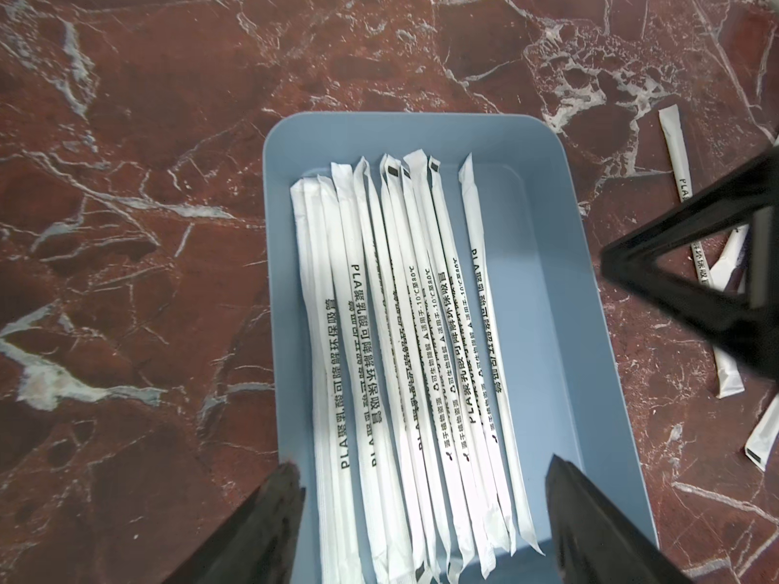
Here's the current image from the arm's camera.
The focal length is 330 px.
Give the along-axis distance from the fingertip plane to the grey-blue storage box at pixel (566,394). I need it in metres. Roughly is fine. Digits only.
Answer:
0.10
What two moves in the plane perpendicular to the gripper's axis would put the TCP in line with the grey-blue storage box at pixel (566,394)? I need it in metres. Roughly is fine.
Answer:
right: 0.10 / down: 0.07
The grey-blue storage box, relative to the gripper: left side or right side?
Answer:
right
